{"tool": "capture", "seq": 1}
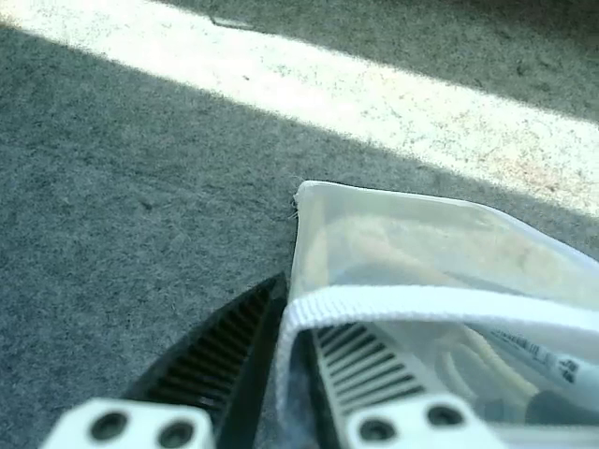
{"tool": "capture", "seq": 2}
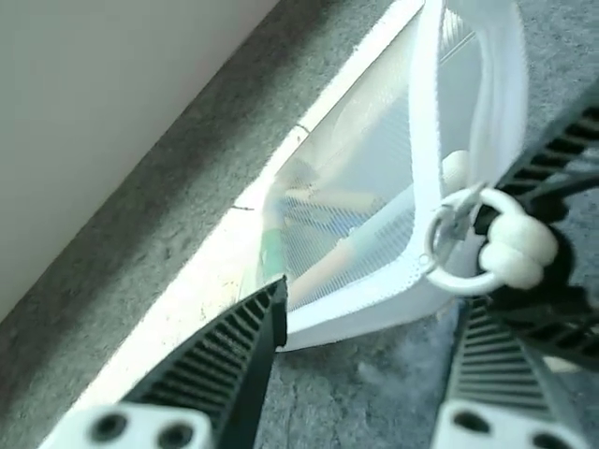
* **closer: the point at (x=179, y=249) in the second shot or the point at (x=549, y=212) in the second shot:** The point at (x=549, y=212) in the second shot
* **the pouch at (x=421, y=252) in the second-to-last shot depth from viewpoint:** 10 in
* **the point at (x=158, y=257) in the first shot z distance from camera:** 11 in
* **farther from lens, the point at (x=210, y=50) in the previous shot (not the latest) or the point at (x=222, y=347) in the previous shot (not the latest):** The point at (x=210, y=50) in the previous shot (not the latest)
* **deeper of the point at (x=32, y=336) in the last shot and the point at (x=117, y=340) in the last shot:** The point at (x=32, y=336) in the last shot
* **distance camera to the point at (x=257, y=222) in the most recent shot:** 14 in
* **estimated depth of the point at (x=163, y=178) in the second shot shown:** 18 in
